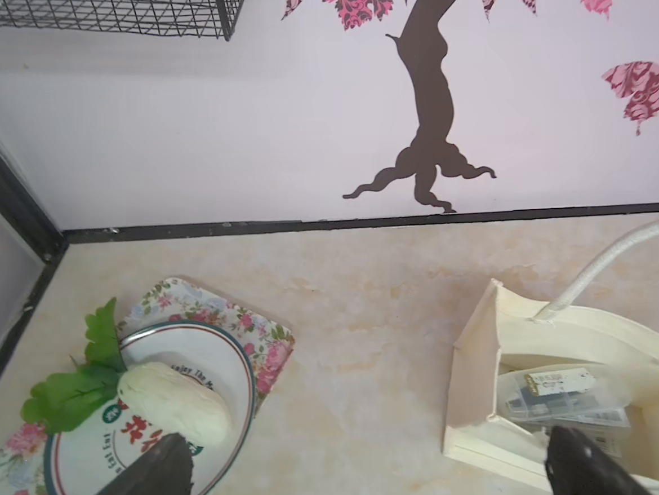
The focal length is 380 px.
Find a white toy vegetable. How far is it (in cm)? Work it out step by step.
Pixel: (163, 396)
Opposite edges: (123, 373), (229, 433)
Apparent span = sqrt((229 - 123)**2 + (433 - 373)**2) = 122 px
Real span ~ 12.5 cm
Depth = focal length * real span / apparent span = 380 * 12.5 / 122 = 38.9 cm
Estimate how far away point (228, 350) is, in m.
0.435
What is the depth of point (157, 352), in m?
0.439
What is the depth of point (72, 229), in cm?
58.2
